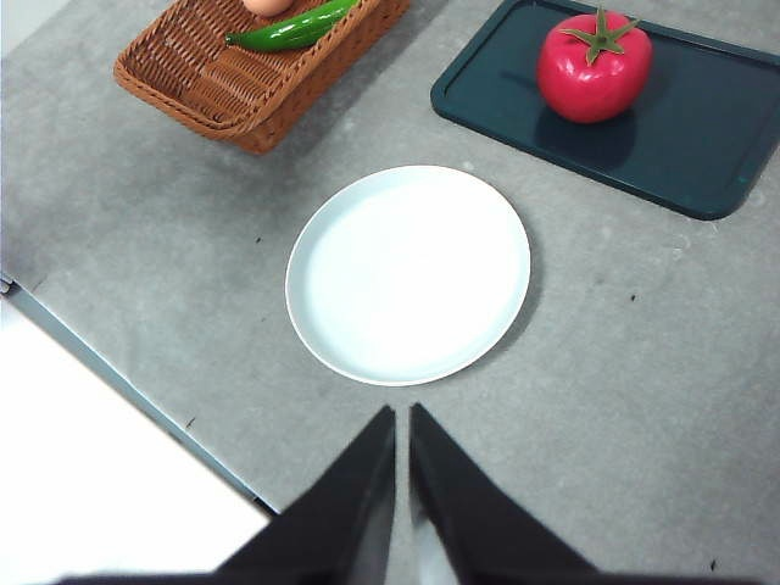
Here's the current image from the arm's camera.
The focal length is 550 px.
### Robot gripper fingers open to 110 millimeters: is the plate at x=410, y=267 narrow enough to fit between them?
Nope.

### What is the camera-frame offset (left/right, up/down, forward/back) of the brown wicker basket at x=234, y=94 relative to the plate at x=410, y=267? A rough figure will do.
172 millimeters left; 178 millimeters up; 126 millimeters forward.

### Which direction, right or left, gets the plate at x=410, y=267 over to the dark tray at x=691, y=146?
Right.

### in the picture, is the dark tray at x=691, y=146 down or up relative to the tomato at x=597, y=55?
Down.

### If you use the brown wicker basket at x=234, y=94 as a reference, is the tomato at x=597, y=55 on the left or the right in the photo?
Right.

